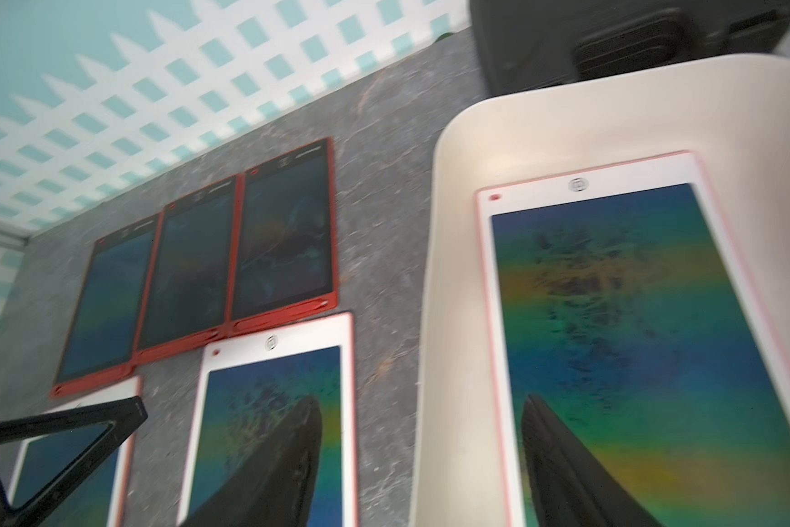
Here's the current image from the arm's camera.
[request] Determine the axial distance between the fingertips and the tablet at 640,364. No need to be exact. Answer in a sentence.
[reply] The gripper's remaining advance to be level with the tablet at 640,364 is 10 centimeters.
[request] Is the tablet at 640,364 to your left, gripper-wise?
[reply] Nope.
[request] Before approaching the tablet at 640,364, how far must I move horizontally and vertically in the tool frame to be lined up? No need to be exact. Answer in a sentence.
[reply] It's 16 centimeters right and 9 centimeters down in the gripper's frame.
